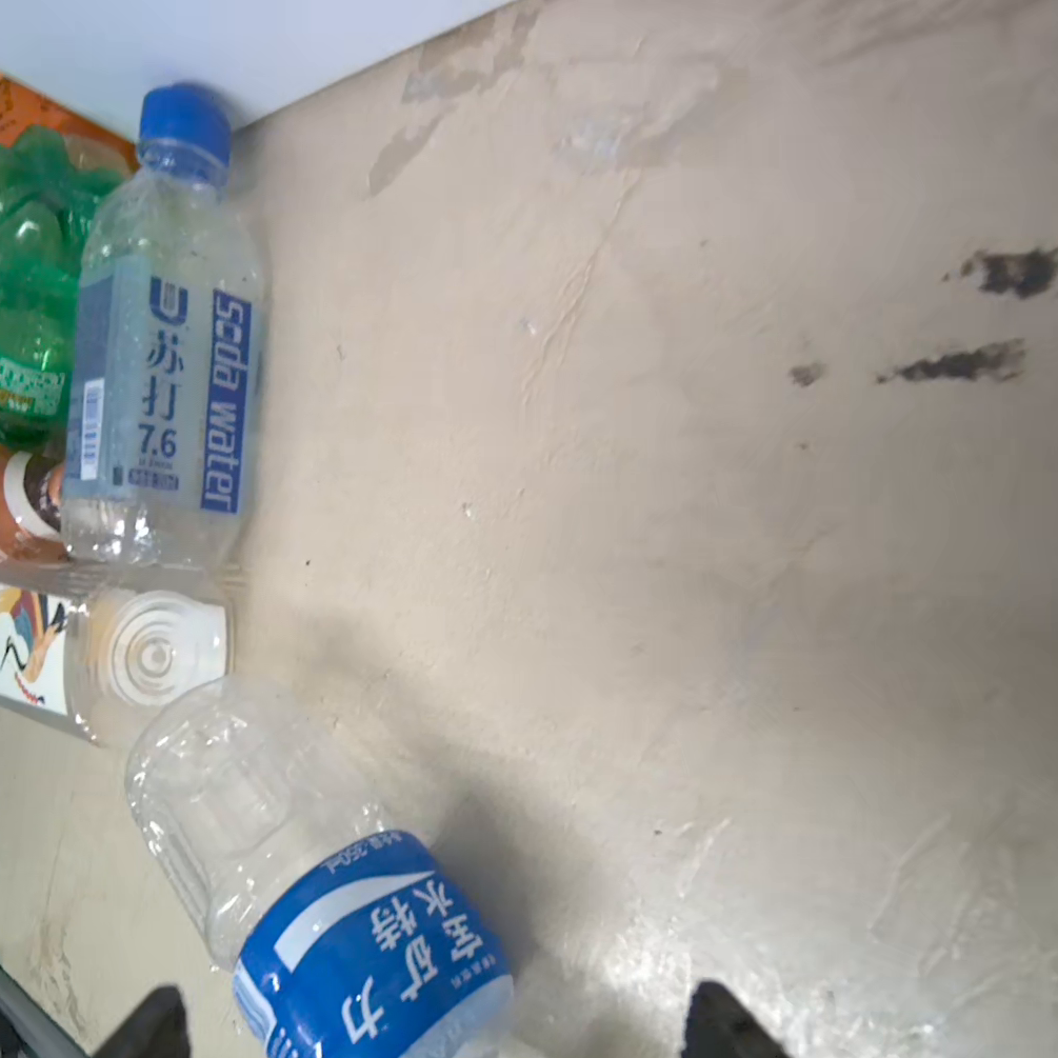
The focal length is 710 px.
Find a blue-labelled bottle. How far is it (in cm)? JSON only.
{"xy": [364, 954], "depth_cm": 16.7}
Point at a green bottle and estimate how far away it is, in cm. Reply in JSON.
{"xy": [35, 186], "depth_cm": 26.7}
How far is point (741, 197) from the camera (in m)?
0.173
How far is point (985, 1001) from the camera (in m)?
0.141
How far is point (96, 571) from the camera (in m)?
0.256
